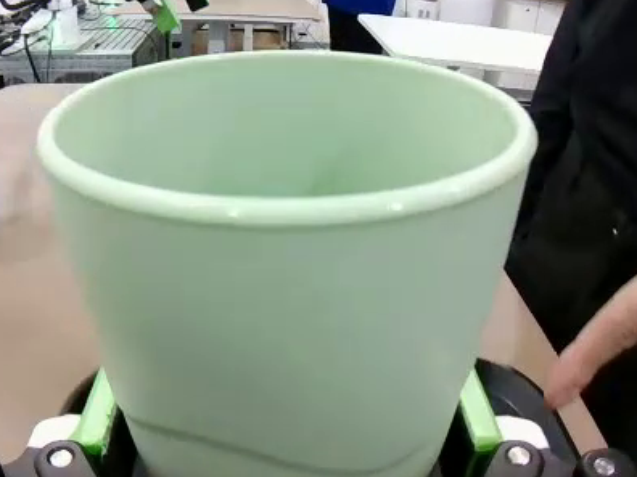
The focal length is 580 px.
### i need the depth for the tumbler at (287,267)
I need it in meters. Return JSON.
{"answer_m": 0.063}

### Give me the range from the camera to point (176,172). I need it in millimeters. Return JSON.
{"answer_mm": 121}

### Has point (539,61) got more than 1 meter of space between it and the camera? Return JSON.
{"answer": true}

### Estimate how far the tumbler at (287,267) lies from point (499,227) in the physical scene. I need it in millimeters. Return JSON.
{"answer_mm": 31}

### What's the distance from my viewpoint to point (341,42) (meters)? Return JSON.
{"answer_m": 1.986}

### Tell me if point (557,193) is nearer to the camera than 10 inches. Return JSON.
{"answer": false}

